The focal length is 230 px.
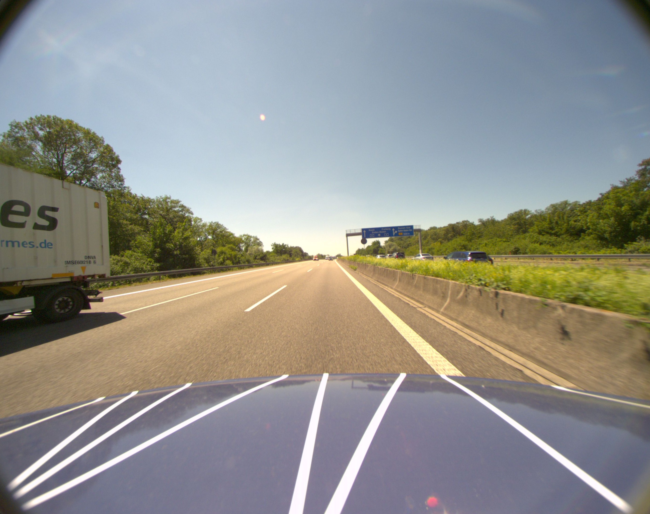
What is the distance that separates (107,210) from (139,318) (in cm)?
375

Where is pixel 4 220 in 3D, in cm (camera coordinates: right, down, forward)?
(-708, -85, 502)

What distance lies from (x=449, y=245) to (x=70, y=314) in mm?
54492

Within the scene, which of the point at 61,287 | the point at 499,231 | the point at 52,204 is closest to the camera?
the point at 52,204

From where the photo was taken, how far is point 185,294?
1132 centimetres

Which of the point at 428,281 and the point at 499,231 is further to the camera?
the point at 499,231

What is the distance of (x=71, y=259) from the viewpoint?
249 inches

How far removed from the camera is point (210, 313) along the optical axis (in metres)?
7.15

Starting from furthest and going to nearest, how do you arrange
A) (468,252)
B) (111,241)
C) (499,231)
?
(499,231), (468,252), (111,241)

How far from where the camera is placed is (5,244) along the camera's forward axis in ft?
16.6

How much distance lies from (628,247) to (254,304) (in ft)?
101

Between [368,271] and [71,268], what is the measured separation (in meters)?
15.0

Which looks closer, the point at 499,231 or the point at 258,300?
the point at 258,300

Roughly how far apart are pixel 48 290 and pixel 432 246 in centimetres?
6641

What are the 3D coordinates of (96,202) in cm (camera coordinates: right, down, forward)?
(-711, -177, 706)

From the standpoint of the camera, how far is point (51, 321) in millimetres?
6071

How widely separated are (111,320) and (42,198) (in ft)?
11.6

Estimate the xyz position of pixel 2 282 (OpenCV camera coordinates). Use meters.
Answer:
(-7.05, 0.51, 4.97)

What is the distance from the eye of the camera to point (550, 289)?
13.0ft

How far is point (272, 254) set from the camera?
72361 millimetres

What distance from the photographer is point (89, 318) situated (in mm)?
6990

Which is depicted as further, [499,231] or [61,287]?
[499,231]

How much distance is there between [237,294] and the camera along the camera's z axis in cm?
1068
